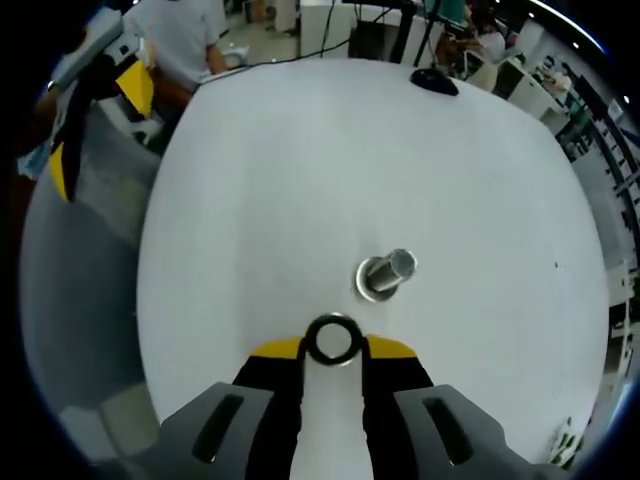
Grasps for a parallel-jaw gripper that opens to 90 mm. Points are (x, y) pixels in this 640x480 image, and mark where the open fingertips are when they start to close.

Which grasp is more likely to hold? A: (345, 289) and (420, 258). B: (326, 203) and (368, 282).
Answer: A

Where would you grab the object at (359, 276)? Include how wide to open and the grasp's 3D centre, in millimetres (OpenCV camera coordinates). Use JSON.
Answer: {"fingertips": [[351, 255], [416, 293]], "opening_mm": 53, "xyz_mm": [39, 20, 139]}

